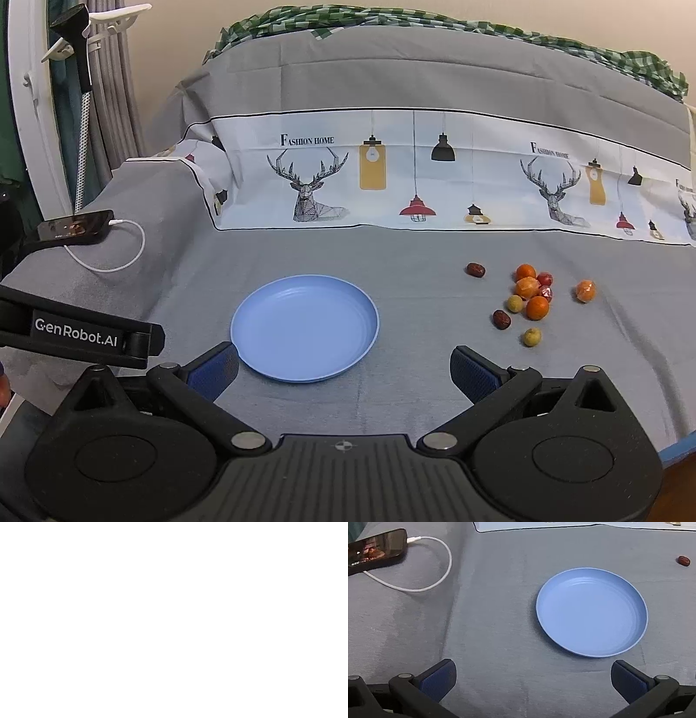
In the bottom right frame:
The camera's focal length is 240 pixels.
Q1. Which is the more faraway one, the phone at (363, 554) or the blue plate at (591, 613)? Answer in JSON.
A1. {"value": "blue plate"}

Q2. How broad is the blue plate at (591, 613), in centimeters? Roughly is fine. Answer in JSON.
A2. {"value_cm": 20}

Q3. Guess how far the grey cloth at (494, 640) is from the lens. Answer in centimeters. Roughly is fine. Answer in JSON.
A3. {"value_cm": 39}

